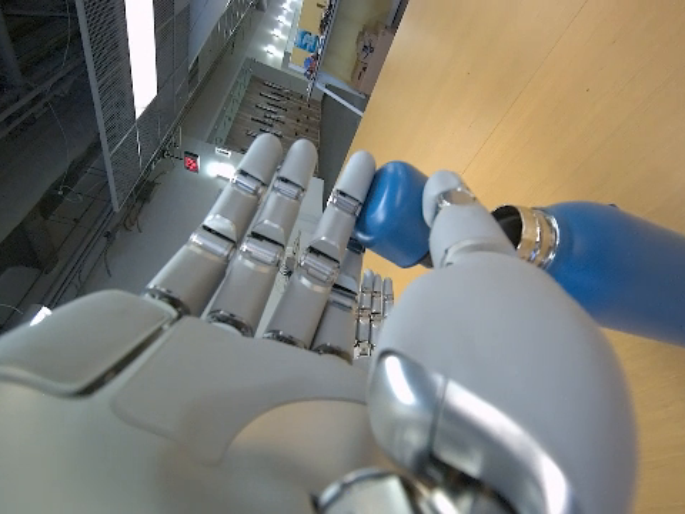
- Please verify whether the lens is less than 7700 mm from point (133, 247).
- Yes.
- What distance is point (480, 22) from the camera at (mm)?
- 724 mm.
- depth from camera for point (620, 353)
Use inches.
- 12.7 in.
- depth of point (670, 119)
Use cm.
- 33.6 cm.
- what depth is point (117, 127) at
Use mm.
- 2896 mm.
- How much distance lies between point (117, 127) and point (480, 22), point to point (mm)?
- 3295 mm.
